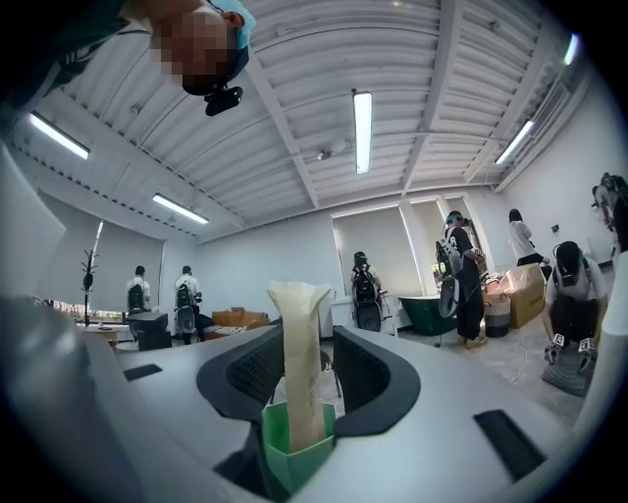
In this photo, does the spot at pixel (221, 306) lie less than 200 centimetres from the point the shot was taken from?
no
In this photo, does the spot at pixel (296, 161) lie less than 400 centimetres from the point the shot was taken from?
yes
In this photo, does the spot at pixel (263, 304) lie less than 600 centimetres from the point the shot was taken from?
yes
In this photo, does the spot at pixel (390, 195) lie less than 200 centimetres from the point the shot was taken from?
no
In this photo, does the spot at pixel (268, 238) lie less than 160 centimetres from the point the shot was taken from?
no
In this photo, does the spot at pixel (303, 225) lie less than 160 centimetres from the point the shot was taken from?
no
